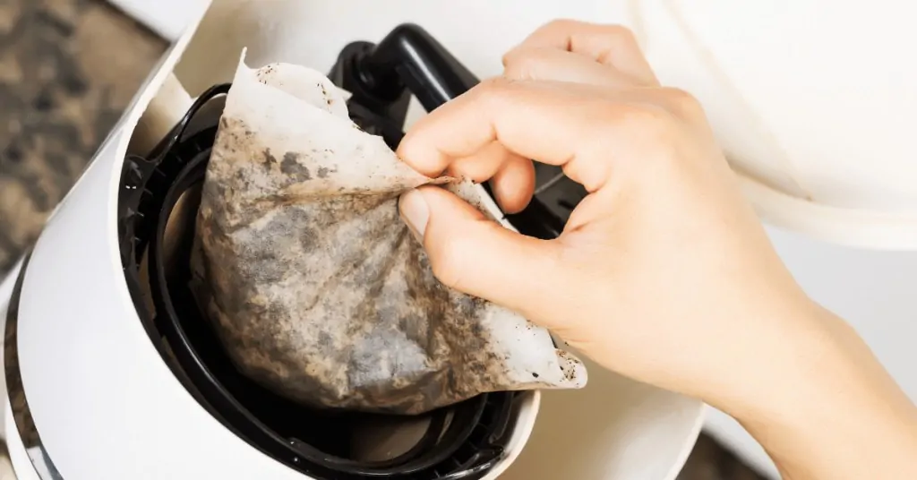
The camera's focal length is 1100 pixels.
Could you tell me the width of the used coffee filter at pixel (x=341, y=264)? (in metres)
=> 0.130 m
